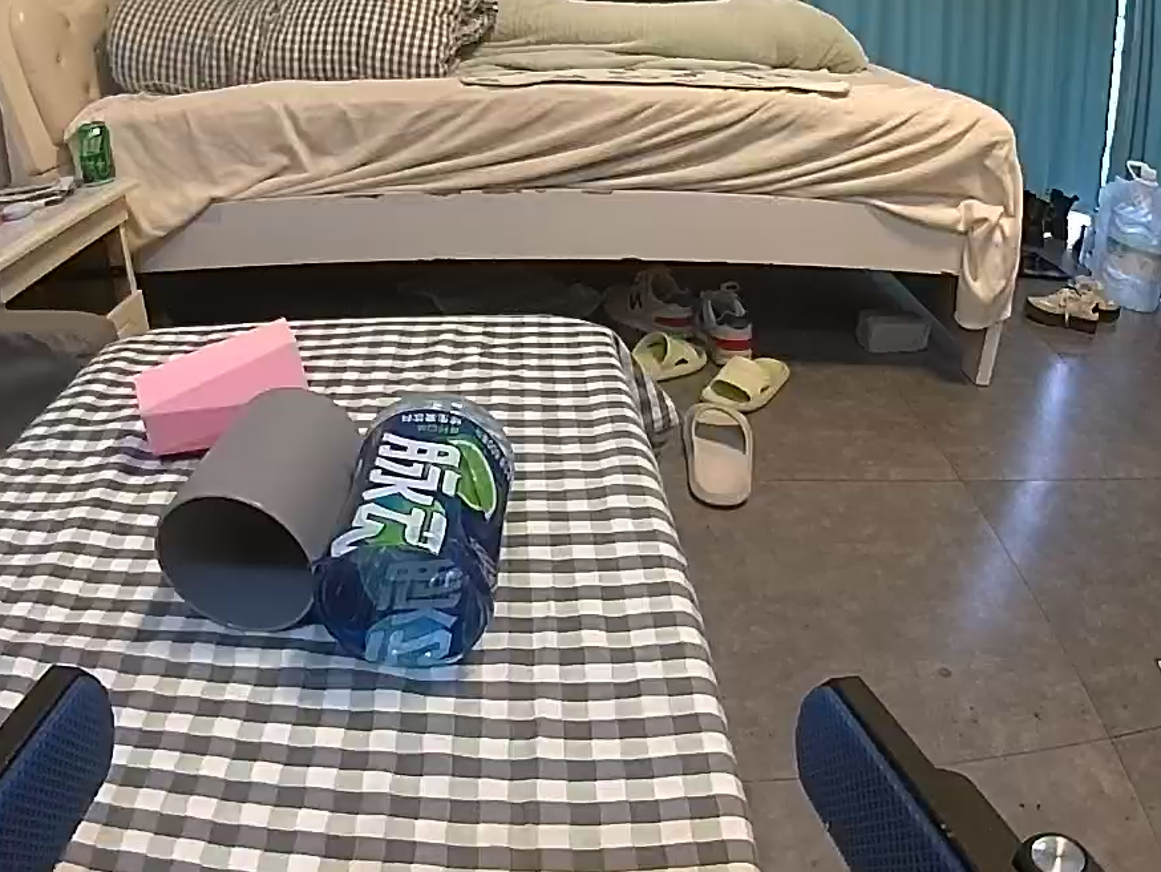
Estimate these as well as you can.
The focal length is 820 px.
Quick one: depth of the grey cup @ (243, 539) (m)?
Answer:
0.364 m
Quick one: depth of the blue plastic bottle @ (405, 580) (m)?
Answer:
0.290 m
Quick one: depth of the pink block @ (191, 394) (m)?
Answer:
0.437 m
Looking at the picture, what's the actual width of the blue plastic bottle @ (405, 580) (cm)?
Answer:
5.9 cm
